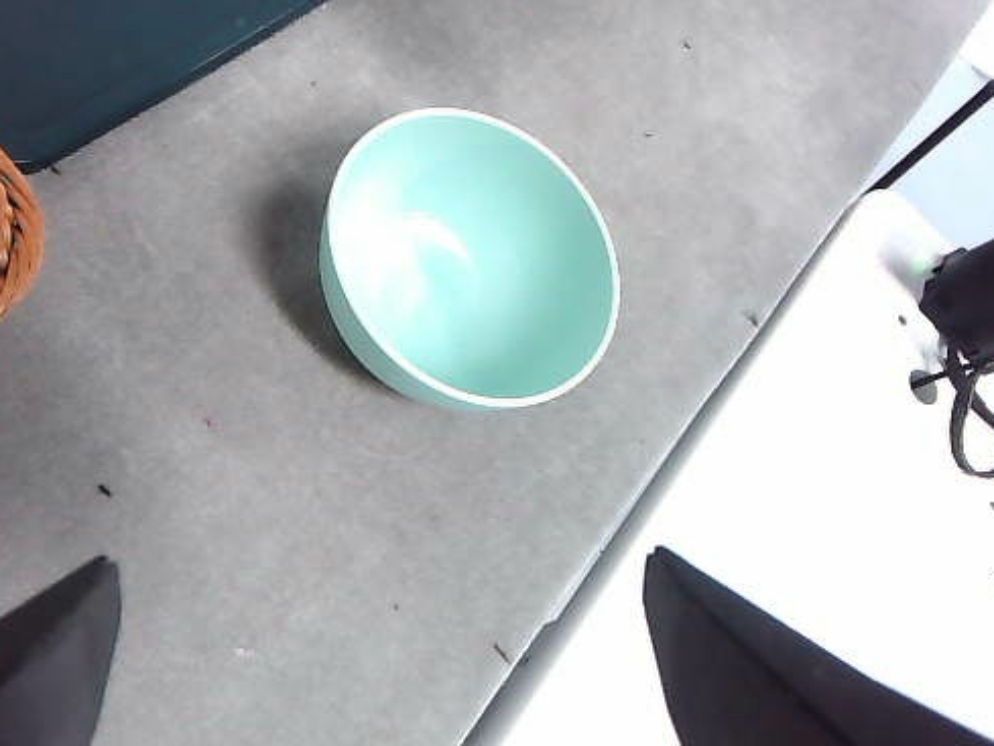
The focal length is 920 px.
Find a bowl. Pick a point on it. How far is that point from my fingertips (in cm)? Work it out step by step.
Where the fingertips would meet: at (392, 578), depth ≈ 12.3 cm
Bowl: at (470, 257), depth ≈ 40.0 cm
Ahead = object depth − fingertip depth = 40.0 − 12.3 = 27.7 cm
Right of the fingertips ≈ 3.6 cm
Down from the fingertips ≈ -7.3 cm
Distance = √(ahead² + right² + down²) = √(27.7² + 3.6² + (-7.3)²) = 28.9 cm
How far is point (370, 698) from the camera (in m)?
0.326
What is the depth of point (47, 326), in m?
0.325
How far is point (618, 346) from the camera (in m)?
0.421
